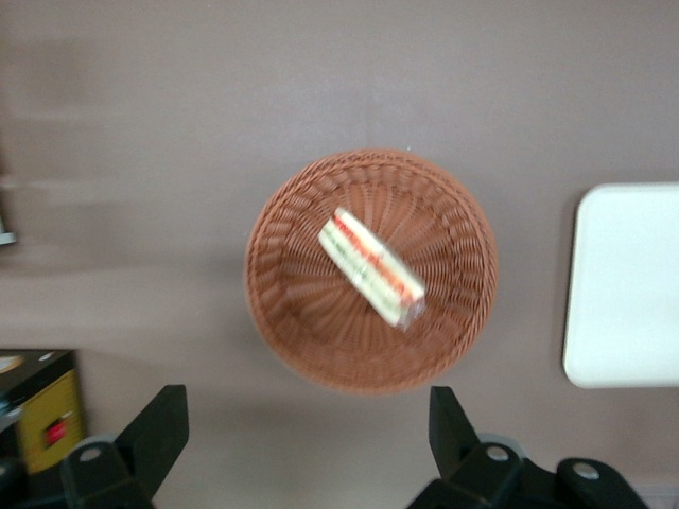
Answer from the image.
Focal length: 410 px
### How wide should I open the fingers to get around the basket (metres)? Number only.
0.289

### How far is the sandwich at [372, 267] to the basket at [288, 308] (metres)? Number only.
0.144

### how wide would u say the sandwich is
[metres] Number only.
0.053

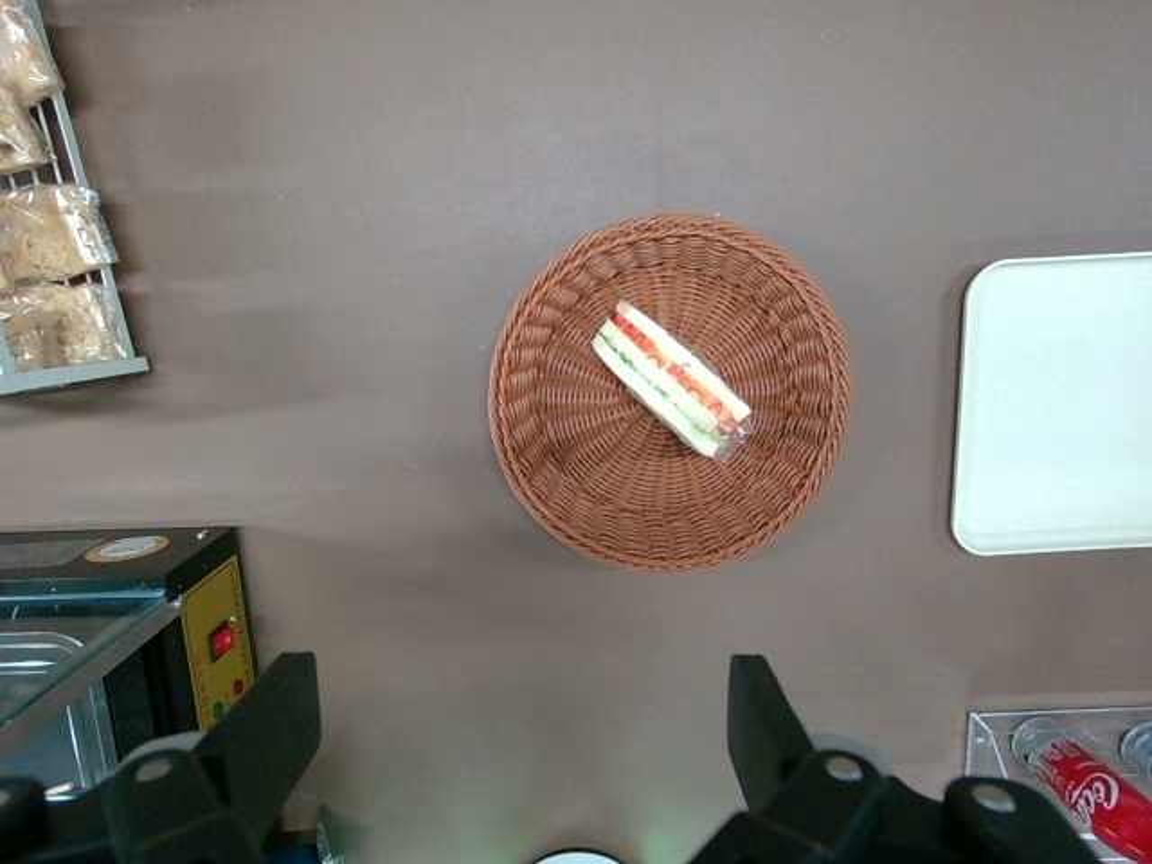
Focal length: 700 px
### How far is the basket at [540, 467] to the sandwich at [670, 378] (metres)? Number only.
0.145

